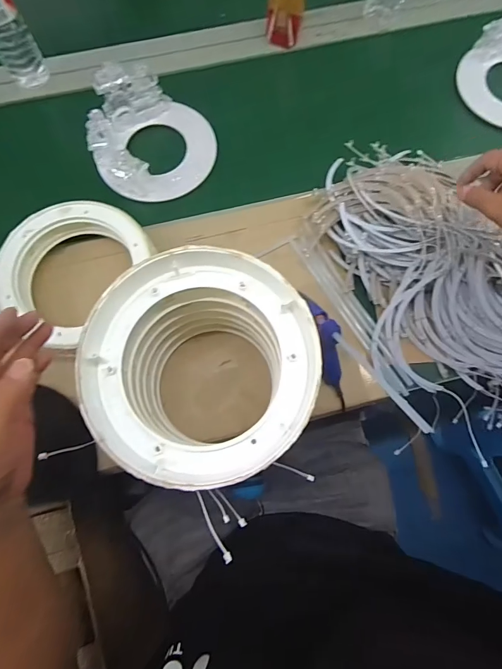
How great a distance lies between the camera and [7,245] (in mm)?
498

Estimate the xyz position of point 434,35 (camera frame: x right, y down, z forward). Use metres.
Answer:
(0.327, -0.534, 0.665)

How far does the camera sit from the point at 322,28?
2.297 feet

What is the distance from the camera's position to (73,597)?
66.2 cm

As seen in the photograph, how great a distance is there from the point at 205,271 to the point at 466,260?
336 millimetres

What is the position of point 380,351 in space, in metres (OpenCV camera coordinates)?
(0.181, 0.024, 0.520)

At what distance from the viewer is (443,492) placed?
1.222 meters

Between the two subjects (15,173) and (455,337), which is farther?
(15,173)

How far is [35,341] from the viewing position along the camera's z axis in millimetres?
331

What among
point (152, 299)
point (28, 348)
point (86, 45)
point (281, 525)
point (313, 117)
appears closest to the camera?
point (28, 348)

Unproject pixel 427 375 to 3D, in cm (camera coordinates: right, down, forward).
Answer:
(24.6, 5.7, 52.0)

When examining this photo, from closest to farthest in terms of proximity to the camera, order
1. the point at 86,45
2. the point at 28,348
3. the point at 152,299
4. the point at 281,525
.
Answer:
the point at 28,348 < the point at 152,299 < the point at 281,525 < the point at 86,45

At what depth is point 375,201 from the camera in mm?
513

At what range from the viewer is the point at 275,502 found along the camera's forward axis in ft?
1.985

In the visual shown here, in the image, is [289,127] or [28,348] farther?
[289,127]

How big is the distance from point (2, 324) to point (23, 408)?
0.067m

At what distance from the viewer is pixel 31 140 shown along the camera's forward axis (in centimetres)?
68.6

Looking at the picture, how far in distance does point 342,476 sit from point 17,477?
0.466 meters

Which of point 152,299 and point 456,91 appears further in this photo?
point 456,91

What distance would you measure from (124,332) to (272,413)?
16.0 centimetres

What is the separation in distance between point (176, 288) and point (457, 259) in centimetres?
36.1

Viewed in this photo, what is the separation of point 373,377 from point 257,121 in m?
0.550

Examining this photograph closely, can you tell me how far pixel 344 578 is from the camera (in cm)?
38.4
